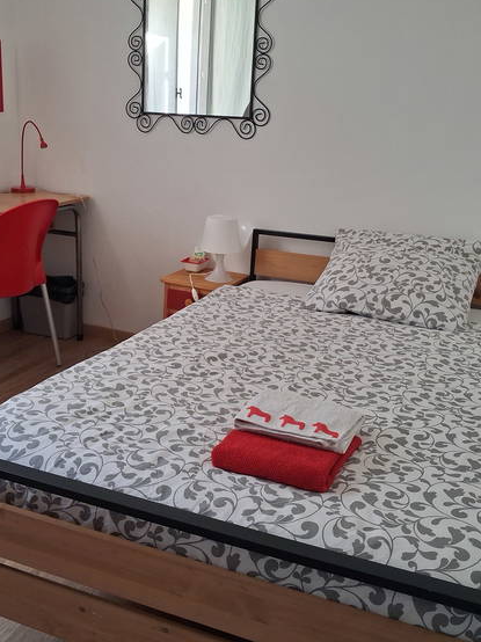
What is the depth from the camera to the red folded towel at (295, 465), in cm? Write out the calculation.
Edge pixels: (210, 452), (347, 461)
True size across the line of sight ≈ 30.7 cm
Size in pixels = √((347 − 210)² + (461 − 452)²) = 137 px
Focal length ≈ 710 px
Distance = focal length × true size ÷ size in pixels = 710 × 30.7 ÷ 137 = 159.1 cm
